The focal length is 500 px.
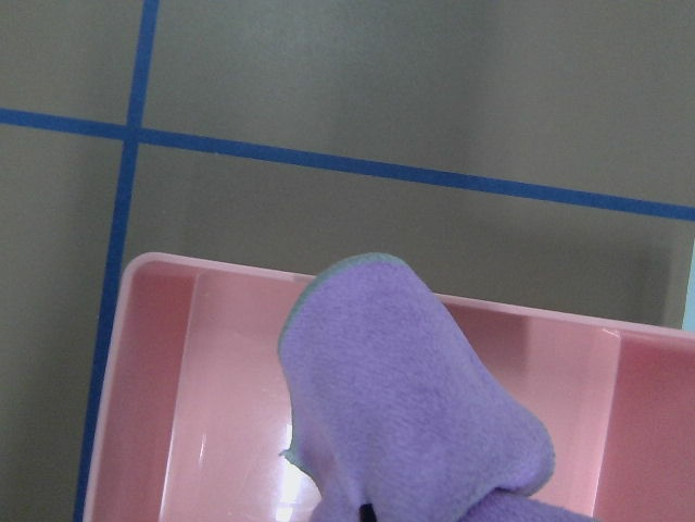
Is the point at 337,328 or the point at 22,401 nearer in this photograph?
the point at 337,328

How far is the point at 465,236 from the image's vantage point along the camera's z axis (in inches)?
13.75

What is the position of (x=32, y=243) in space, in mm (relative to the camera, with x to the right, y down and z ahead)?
(-210, -11, 333)

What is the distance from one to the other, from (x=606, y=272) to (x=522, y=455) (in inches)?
9.28

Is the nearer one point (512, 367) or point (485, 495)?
point (485, 495)

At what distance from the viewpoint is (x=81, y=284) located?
33.5 cm

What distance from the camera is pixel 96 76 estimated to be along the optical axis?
33.2cm

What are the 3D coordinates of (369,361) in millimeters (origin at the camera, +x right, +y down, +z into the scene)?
(7, 34, 169)

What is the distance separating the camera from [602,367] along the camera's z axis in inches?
13.80

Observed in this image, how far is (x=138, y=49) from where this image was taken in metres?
0.333

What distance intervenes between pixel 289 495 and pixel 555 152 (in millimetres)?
300

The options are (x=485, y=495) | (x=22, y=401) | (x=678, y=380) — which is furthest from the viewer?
(x=22, y=401)

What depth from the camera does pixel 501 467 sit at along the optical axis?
158 mm

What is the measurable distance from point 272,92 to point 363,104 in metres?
0.062

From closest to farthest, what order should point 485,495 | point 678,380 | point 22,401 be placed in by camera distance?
point 485,495
point 678,380
point 22,401

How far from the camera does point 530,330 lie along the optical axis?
347 mm

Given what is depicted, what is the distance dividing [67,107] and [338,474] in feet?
0.987

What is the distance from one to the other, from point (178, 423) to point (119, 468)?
79 mm

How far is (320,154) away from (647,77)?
9.34 inches

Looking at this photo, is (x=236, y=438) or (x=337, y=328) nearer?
(x=337, y=328)

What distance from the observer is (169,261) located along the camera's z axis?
237 millimetres

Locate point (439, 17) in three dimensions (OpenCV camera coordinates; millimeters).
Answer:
(62, -165, 344)

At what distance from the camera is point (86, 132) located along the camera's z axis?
13.10 inches
